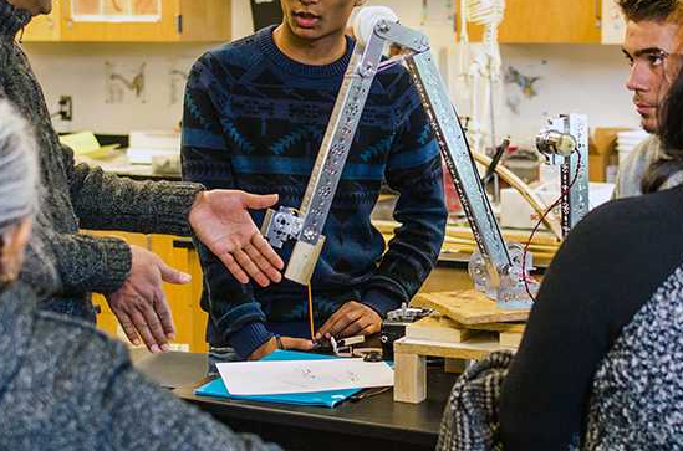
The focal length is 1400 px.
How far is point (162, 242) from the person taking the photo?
191 inches

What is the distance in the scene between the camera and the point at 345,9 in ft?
8.92

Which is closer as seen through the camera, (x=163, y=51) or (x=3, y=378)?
(x=3, y=378)

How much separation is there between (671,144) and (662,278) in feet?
0.64

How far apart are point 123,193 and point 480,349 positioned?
2.49 ft

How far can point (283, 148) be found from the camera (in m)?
2.68

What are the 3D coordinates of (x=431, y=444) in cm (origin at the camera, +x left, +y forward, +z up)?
(-12, 193, -30)

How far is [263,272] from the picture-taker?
92.7 inches

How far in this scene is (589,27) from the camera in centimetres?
456

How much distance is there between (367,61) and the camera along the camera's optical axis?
204 cm

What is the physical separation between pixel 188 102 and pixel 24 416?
149 cm

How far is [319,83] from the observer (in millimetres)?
2706

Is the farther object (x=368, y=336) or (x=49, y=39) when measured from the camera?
(x=49, y=39)

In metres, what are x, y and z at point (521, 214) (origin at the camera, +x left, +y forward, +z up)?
(-0.51, 3.96, 0.03)

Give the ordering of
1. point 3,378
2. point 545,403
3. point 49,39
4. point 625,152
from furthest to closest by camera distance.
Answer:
point 49,39 → point 625,152 → point 545,403 → point 3,378

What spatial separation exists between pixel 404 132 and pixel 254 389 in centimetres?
82

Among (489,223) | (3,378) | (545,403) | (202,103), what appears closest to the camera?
(3,378)

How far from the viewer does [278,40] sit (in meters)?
2.73

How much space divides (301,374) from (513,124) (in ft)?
9.97

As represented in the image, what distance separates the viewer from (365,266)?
2.76 m

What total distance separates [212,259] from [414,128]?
487 millimetres

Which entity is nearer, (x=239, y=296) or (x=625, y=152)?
(x=239, y=296)

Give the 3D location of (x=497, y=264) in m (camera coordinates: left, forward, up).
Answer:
(-0.24, 2.21, -0.06)
